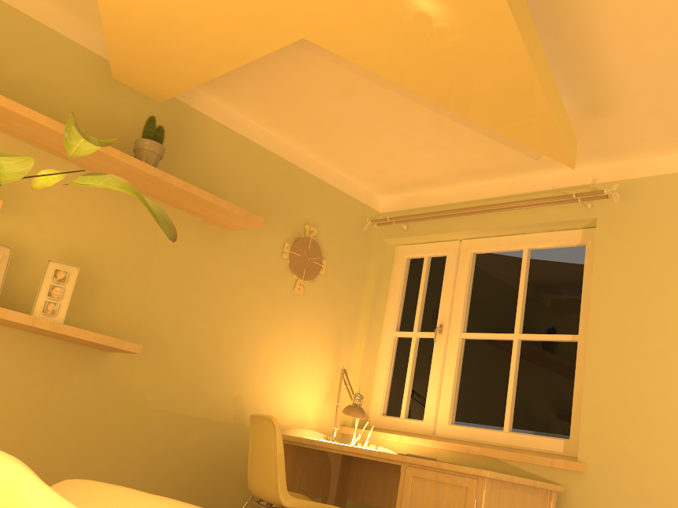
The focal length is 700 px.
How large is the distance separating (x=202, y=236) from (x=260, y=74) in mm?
913

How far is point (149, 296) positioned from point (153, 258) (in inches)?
7.6

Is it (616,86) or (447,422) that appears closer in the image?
(616,86)

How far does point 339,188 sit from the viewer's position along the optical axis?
4539 mm

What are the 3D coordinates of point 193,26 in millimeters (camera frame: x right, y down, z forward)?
(-570, -892, 2717)

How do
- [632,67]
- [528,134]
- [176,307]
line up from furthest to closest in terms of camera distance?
[176,307] > [528,134] > [632,67]

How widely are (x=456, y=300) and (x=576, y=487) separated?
1.34 meters

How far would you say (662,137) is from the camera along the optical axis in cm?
339

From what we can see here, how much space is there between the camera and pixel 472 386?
4.07 meters

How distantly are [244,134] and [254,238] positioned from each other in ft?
1.97

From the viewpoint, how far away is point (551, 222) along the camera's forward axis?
3.89 m

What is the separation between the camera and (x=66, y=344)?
3173mm

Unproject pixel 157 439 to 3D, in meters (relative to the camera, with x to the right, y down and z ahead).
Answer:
(-0.90, 0.92, 3.48)

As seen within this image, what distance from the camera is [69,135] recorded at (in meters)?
0.41

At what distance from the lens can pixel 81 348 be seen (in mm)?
3221

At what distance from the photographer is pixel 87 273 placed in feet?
10.7

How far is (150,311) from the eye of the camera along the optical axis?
349 centimetres

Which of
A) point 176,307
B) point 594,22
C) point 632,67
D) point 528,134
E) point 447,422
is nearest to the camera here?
point 594,22

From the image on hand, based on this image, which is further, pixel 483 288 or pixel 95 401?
pixel 483 288

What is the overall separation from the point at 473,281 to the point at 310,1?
2.34 meters

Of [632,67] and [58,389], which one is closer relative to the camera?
[632,67]

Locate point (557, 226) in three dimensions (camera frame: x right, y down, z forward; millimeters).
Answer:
(1230, -153, 3939)

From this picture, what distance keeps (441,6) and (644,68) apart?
1069 millimetres
